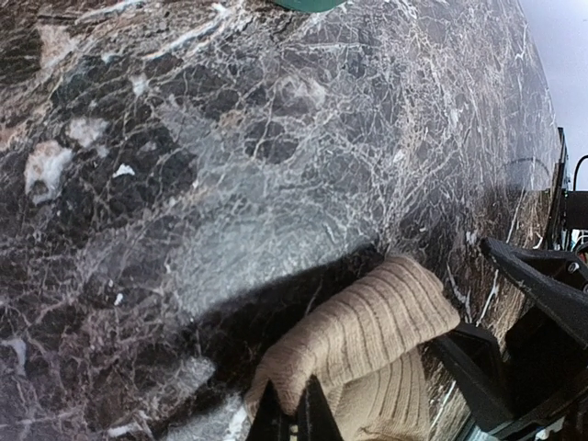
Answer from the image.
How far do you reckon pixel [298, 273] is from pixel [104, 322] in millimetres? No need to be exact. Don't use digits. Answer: Sixty-six millimetres
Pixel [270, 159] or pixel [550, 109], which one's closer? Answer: Pixel [270, 159]
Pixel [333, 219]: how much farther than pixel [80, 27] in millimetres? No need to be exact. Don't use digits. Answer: Fifty-three millimetres
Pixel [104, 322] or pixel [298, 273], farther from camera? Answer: Pixel [298, 273]
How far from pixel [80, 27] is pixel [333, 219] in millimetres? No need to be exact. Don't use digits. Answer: One hundred nine millimetres
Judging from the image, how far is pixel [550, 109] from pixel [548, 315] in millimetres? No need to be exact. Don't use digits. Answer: Four hundred seventy-nine millimetres
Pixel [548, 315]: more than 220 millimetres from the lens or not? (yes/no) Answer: No
